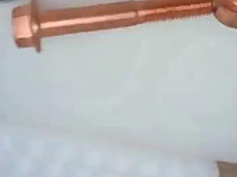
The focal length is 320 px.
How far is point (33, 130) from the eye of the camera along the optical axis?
0.178 meters

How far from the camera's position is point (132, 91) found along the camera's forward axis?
16.9 cm

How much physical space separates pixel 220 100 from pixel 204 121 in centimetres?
1.5

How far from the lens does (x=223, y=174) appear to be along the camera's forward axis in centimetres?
19.5

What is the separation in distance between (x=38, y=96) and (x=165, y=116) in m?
0.069

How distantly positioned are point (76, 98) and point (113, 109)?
0.021 metres

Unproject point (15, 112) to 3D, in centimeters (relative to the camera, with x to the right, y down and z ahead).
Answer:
(-5.4, 1.3, 17.3)

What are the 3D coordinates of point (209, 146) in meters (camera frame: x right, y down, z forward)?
(0.053, 0.034, 0.191)

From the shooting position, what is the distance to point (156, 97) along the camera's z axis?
172 millimetres

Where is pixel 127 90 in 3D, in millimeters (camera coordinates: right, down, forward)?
(5, 1, 169)

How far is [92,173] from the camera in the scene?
190 mm

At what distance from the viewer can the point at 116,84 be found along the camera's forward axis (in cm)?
16.7

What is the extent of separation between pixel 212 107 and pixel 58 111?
0.274 ft

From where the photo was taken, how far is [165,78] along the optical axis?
0.166 m

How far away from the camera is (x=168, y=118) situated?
0.179 m

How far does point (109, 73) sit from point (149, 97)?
26mm

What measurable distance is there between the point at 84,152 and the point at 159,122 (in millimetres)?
45

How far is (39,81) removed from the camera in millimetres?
165
